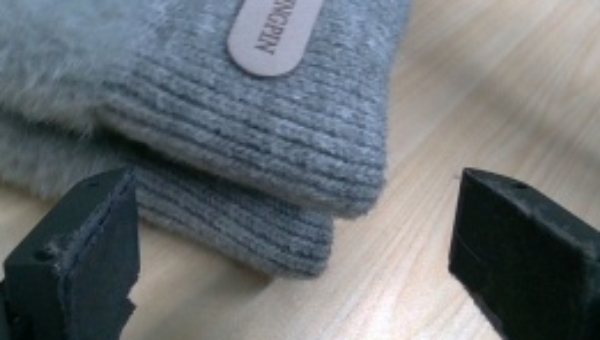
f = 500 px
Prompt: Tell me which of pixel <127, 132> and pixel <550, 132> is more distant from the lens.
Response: pixel <550, 132>

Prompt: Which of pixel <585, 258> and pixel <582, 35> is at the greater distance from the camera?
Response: pixel <582, 35>

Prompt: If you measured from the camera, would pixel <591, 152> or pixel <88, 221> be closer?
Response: pixel <88, 221>

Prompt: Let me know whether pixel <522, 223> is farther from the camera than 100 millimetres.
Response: No.

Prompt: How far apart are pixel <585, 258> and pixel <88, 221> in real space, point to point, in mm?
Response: 71

